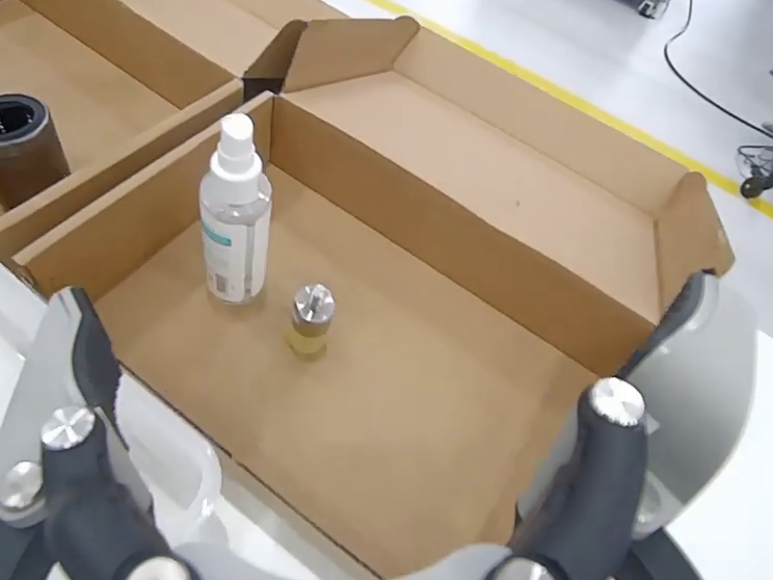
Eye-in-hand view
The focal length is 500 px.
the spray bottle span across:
1.5 inches
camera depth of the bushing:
11.7 inches
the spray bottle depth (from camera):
10.6 inches
